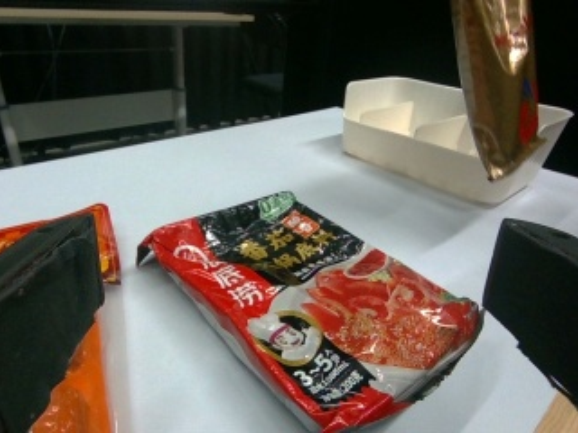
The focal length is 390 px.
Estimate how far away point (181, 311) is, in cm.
26.2
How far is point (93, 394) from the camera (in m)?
0.19
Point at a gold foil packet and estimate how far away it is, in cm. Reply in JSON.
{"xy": [492, 22], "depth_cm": 28.9}
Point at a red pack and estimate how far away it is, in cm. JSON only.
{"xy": [351, 331], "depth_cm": 21.0}
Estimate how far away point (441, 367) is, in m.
0.20
